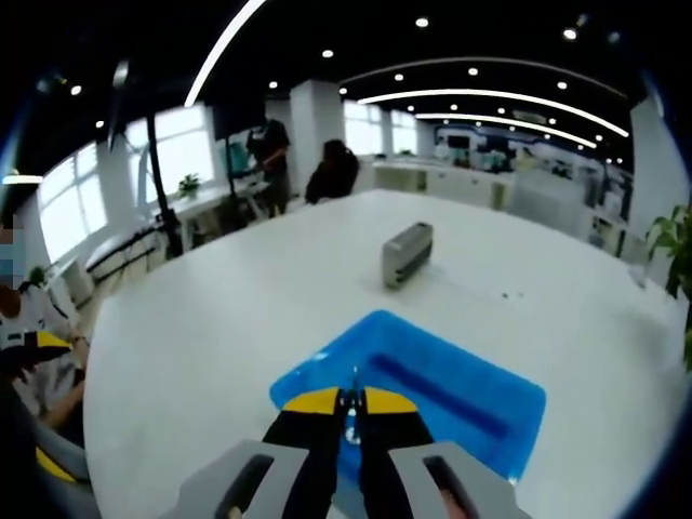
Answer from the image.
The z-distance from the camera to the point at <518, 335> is 8.6 inches.
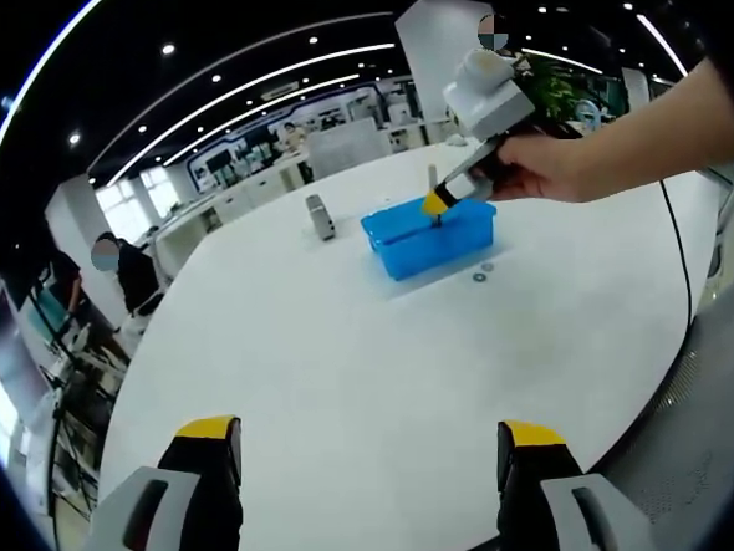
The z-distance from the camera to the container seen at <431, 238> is 12.1 inches.
